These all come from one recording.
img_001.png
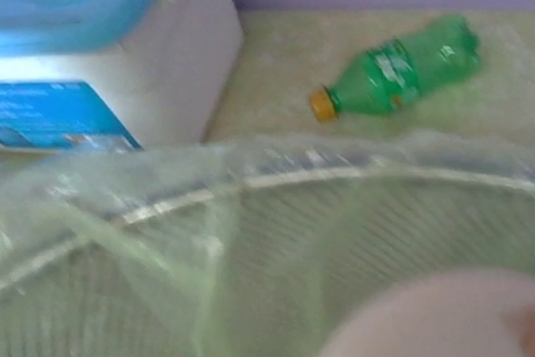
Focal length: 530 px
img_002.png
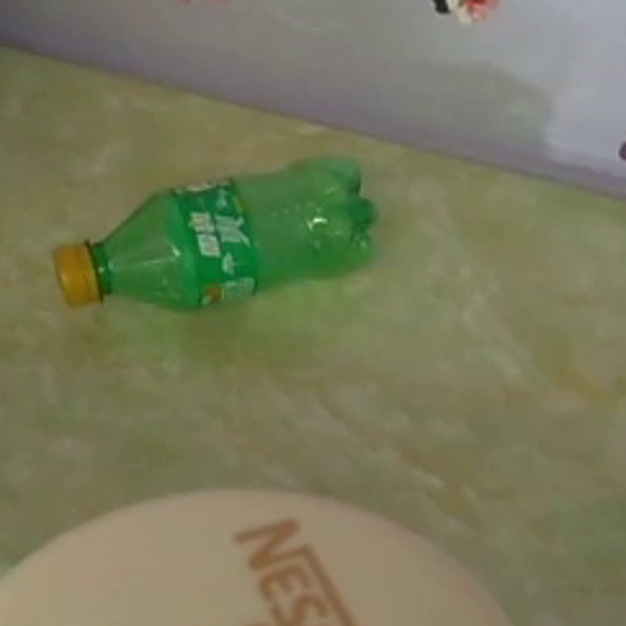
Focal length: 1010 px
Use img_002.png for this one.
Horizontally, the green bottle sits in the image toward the left.
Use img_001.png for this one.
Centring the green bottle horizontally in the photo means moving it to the left.
